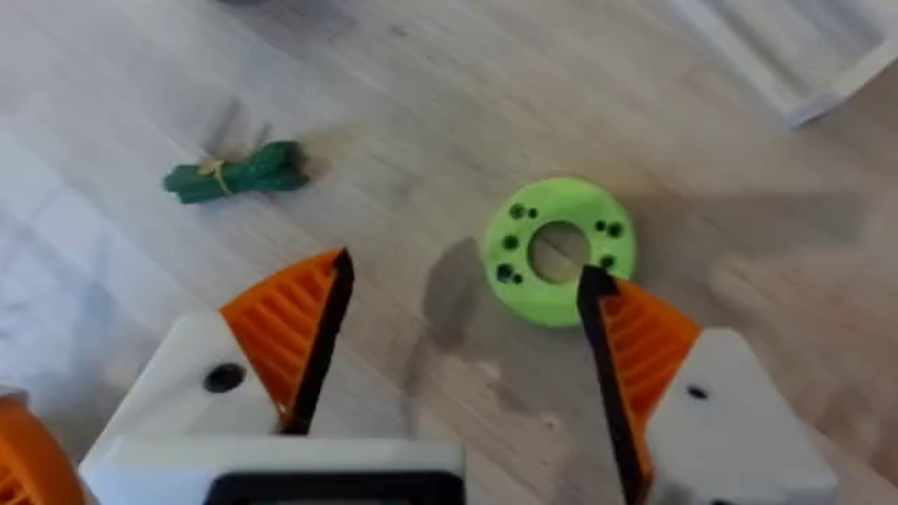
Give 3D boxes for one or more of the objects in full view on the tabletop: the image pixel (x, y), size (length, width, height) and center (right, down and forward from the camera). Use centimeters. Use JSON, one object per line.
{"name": "green plastic ring", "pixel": [608, 229], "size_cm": [8.7, 7.8, 2.1], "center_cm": [6.5, -0.2, 31.0]}
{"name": "dark green bundle", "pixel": [277, 166], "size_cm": [9.9, 2.9, 3.0], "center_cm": [-14.7, -5.2, 35.6]}

